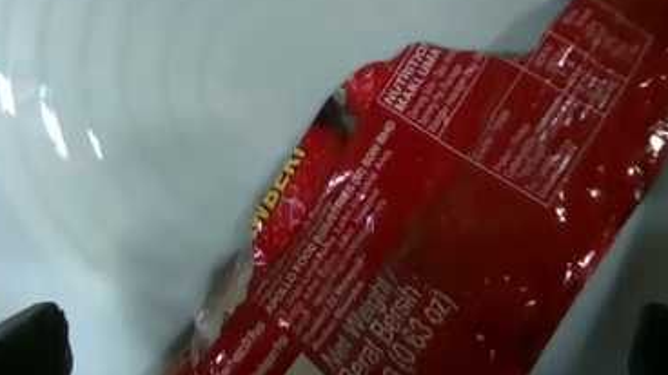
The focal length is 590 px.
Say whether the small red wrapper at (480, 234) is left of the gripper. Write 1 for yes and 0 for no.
0
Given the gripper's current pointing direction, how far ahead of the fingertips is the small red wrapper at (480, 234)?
approximately 0.4 in
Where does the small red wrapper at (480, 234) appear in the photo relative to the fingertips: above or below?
above
